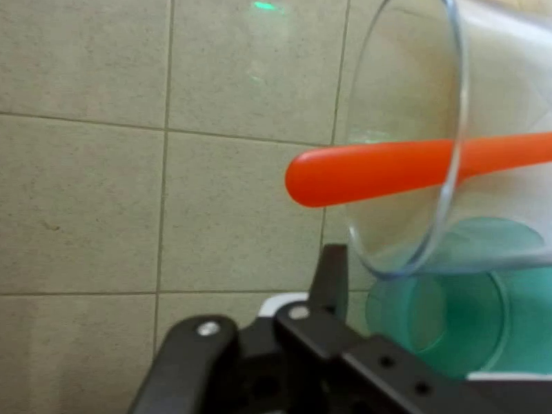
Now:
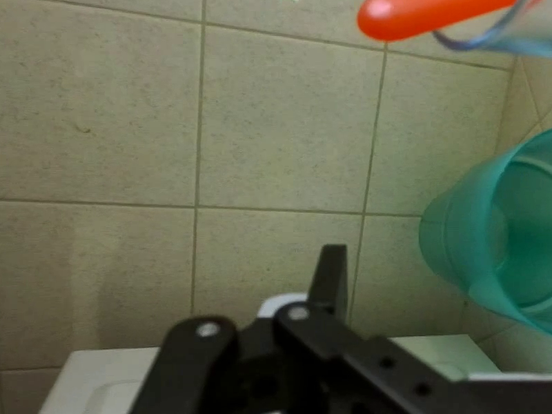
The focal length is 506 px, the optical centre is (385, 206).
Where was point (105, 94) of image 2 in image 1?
[73, 195]
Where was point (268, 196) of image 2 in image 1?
[226, 279]
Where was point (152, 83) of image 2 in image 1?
[118, 183]
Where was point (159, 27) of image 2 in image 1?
[125, 135]
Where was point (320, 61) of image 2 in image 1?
[273, 158]
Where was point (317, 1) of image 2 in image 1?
[269, 108]
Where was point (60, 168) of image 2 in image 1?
[28, 263]
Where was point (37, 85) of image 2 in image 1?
[10, 190]
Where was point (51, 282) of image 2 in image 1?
[15, 370]
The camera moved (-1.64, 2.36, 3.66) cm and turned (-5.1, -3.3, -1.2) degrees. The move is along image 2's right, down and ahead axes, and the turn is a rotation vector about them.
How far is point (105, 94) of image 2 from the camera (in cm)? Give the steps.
Same point in image 1: (73, 195)
Lens distortion: small
Without the rotation = (73, 195) rotated by (5.1, 3.3, 1.2) degrees = (111, 145)
Parallax in y = 145 − 94 = 51 px
Pixels from centre = 145 − 206 = -61 px
Depth = (focal length × move down − pixels from centre × move ahead) ÷ parallax = (506 × 2.36 − (-61) × 3.66) ÷ 51 = (1194.16 − (-223.26)) ÷ 51 = 1417.42 ÷ 51 = 27.8 cm
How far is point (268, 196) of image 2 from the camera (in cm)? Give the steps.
Same point in image 1: (226, 279)
Lens distortion: small
Without the rotation = (226, 279) rotated by (5.1, 3.3, 1.2) degrees = (258, 230)
Parallax in y = 230 − 196 = 34 px
Pixels from centre = 230 − 206 = 24 px
Depth = (focal length × move down − pixels from centre × move ahead) ÷ parallax = (506 × 2.36 − 24 × 3.66) ÷ 34 = (1194.16 − 87.84) ÷ 34 = 1106.32 ÷ 34 = 32.5 cm
